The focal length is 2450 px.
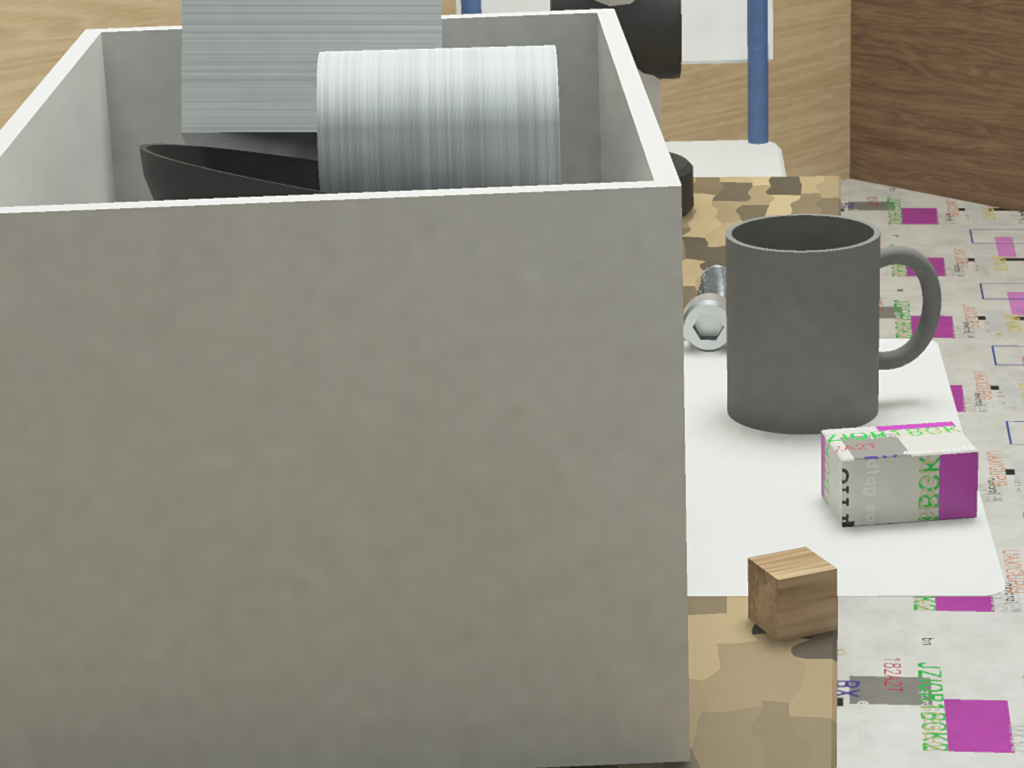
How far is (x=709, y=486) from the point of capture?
119.3 cm

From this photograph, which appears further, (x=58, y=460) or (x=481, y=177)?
(x=481, y=177)

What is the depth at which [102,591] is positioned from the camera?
88.9 cm

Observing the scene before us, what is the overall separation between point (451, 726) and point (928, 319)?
1.581 feet

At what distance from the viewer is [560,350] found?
0.864 m

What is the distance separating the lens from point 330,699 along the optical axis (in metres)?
0.904

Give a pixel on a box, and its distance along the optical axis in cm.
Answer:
(899, 474), 112.9 cm

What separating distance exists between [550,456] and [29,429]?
7.29 inches

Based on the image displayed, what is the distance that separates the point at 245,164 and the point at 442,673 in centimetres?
30.1

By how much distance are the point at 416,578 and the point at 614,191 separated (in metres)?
0.160

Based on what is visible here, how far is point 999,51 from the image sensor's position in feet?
15.405

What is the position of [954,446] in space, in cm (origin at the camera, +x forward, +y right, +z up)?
(113.5, 20.5, -2.9)

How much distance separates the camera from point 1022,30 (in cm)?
464.3

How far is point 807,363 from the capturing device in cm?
124.8

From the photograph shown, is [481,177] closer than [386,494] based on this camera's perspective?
No

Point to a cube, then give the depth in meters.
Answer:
(792, 593), 1.011 meters

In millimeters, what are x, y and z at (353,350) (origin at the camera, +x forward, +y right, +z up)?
(863, -56, 12)

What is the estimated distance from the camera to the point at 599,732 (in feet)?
2.986

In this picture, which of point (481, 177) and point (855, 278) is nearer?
point (481, 177)
